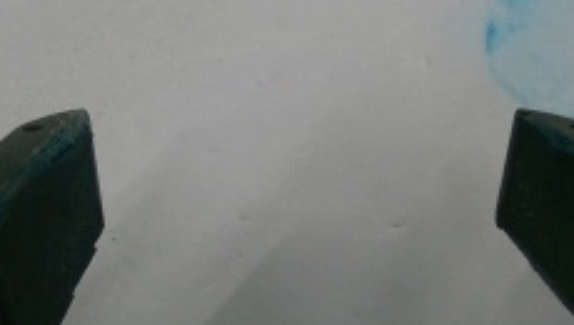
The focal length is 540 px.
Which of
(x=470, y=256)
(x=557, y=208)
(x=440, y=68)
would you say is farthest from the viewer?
(x=440, y=68)

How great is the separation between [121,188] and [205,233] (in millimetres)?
28

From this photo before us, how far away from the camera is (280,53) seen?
155mm

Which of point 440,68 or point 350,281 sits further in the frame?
point 440,68

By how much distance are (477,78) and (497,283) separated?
0.05m

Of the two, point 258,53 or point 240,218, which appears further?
point 258,53

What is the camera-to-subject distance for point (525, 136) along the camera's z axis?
93mm

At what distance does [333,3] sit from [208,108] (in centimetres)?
4.9

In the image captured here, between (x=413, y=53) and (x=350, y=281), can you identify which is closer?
(x=350, y=281)

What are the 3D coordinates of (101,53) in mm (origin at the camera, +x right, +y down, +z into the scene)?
(-57, -33, 166)

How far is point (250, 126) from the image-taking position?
0.14 metres

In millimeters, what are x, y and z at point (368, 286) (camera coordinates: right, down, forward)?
(18, 27, 120)

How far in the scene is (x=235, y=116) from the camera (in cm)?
14.7

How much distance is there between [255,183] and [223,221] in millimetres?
13

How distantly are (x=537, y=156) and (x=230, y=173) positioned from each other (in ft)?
0.24

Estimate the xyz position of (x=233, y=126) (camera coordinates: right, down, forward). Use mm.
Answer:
(-15, -10, 146)

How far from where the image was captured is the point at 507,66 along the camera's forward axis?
143mm

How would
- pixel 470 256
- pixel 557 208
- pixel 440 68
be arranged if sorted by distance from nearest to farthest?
pixel 557 208, pixel 470 256, pixel 440 68

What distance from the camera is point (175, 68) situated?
0.520ft

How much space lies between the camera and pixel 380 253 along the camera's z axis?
0.12m

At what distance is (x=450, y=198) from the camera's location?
0.417ft

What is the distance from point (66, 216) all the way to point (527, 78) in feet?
0.38

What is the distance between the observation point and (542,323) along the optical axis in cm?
11.1
